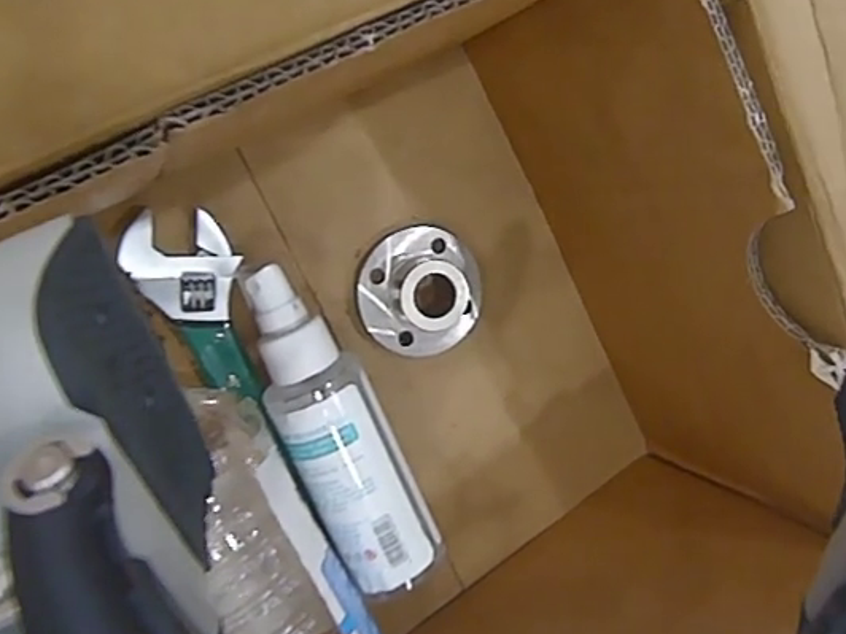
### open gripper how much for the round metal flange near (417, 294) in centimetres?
5.5

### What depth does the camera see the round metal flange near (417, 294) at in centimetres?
31.7

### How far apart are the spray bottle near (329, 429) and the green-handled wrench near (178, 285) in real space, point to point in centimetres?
7.7

